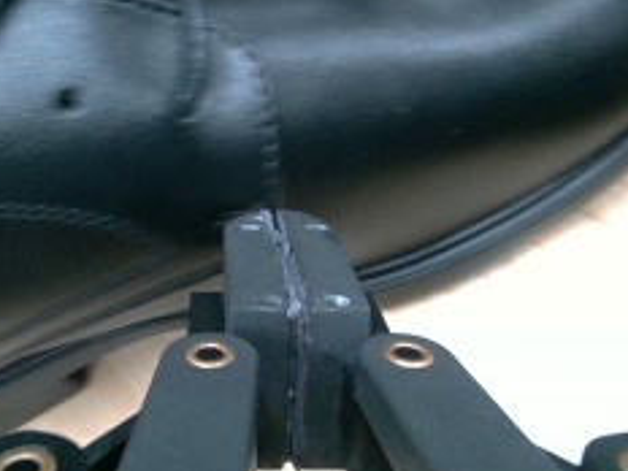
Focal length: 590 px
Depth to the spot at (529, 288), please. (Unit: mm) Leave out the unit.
157

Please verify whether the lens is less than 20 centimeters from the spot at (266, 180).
Yes

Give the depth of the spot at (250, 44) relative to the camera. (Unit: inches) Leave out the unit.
3.9

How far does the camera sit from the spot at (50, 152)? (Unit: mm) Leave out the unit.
83

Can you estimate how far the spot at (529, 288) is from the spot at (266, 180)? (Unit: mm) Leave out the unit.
85

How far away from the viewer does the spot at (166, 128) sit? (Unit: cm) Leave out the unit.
9.1

